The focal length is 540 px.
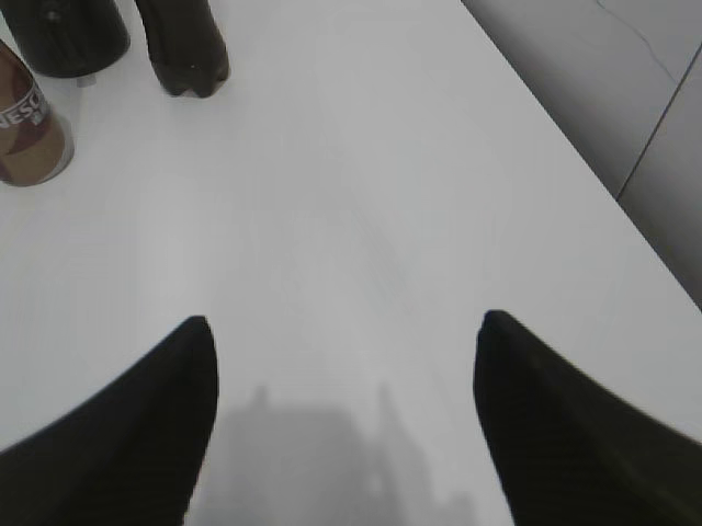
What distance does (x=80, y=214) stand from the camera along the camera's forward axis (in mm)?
351

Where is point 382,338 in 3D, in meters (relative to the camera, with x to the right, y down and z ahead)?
(0.016, 0.053, 0.298)

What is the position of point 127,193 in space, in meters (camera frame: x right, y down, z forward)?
(-0.150, -0.033, 0.361)

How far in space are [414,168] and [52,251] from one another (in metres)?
0.238

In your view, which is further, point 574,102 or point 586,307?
point 574,102

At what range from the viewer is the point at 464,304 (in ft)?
1.019

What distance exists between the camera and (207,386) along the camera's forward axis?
0.112m

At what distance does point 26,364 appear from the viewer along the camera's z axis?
0.291m

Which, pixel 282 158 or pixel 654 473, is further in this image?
pixel 282 158

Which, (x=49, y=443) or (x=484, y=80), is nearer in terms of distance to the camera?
(x=49, y=443)

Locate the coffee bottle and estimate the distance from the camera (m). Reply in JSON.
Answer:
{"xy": [27, 122], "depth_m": 0.326}

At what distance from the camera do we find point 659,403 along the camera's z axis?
276 mm

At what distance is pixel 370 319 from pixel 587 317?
0.122 m

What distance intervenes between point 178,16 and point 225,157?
0.097 meters

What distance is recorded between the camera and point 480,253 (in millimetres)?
331

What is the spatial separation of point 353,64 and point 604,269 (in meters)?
0.250

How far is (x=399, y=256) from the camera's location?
0.329m

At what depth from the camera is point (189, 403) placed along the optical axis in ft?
0.333
